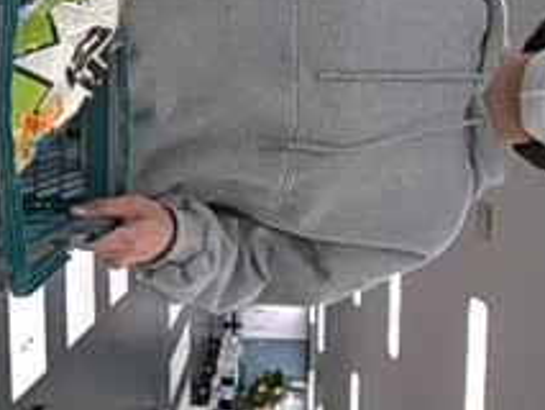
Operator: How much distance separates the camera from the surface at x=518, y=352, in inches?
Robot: ~148.1 inches
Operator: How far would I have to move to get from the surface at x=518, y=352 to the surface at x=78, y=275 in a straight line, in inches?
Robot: ~111.2 inches
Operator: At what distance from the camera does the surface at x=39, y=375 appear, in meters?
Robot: ~2.776 meters
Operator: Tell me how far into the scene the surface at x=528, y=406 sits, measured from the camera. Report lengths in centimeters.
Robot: ~364.2 centimeters
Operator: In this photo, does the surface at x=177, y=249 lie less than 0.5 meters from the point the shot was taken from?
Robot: no
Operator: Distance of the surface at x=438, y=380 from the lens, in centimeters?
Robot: ~525.2 centimeters
